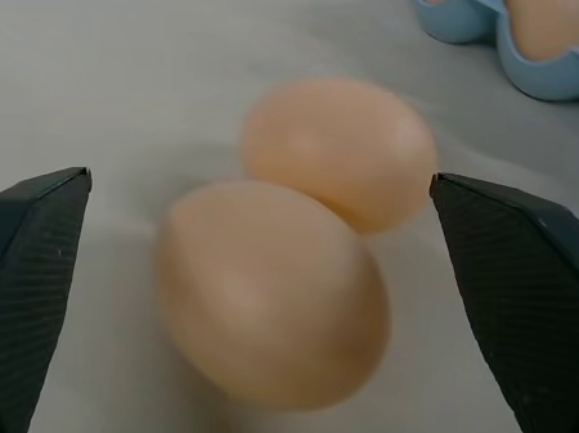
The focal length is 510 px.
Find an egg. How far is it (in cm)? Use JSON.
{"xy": [272, 294], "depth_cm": 8.6}
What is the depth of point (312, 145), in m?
0.118
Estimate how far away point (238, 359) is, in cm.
8.5
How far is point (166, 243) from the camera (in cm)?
10.0
